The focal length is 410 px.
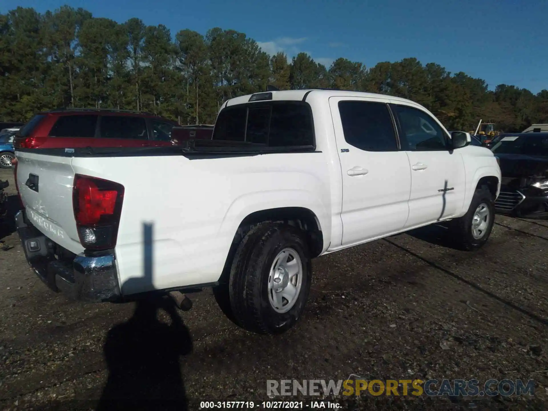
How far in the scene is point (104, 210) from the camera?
2.37 meters

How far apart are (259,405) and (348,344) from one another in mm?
956

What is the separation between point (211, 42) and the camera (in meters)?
43.8

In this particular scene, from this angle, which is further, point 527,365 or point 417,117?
point 417,117

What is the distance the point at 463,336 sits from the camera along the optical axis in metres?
3.29

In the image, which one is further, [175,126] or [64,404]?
[175,126]

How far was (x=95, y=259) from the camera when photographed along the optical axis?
2.39m

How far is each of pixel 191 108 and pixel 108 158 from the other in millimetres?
40729

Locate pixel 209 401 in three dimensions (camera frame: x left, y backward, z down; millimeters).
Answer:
(392, -2504, 1198)

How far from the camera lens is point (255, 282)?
9.78 ft

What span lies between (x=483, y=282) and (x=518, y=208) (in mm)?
3667

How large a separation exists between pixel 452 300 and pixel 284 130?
232 centimetres

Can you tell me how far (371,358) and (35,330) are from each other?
8.61 ft

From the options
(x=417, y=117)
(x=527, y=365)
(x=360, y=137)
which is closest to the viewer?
(x=527, y=365)

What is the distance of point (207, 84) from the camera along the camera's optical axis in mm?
41469

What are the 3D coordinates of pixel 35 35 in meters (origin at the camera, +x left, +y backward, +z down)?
(22.23, -38.12, -15.80)

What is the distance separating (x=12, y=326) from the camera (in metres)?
3.32

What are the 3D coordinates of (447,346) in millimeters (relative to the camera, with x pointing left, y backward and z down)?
(-1335, -3148, 1081)

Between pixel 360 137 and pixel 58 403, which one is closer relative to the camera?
pixel 58 403

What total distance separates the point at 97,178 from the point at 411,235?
5.25m

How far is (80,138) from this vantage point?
916 centimetres

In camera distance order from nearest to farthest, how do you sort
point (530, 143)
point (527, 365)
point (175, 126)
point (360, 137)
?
1. point (527, 365)
2. point (360, 137)
3. point (530, 143)
4. point (175, 126)

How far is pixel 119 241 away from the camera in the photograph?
243 centimetres
